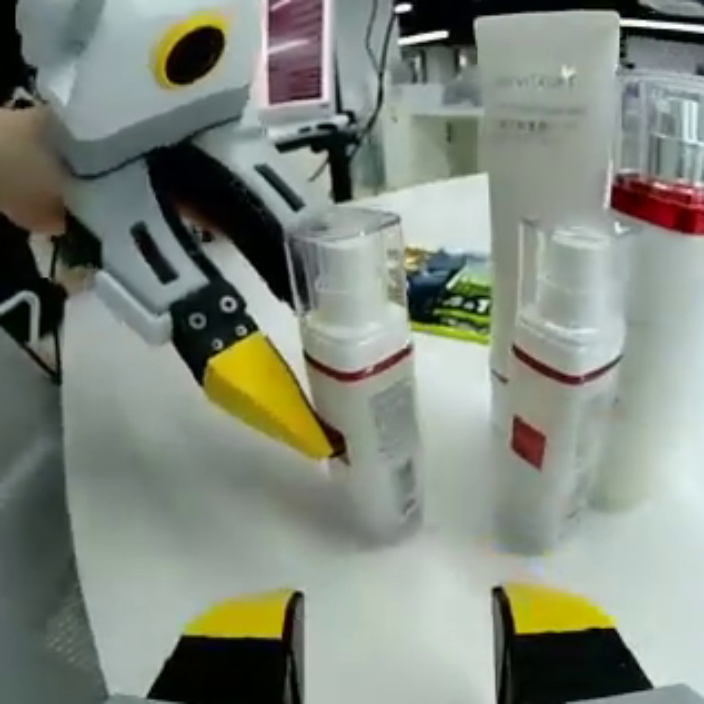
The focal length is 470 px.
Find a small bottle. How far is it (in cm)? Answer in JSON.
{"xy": [345, 252], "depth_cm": 11.7}
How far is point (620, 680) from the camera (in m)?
0.062
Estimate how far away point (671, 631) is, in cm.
13.2
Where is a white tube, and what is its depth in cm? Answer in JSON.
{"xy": [547, 63], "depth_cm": 13.0}
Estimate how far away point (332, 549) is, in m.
0.182
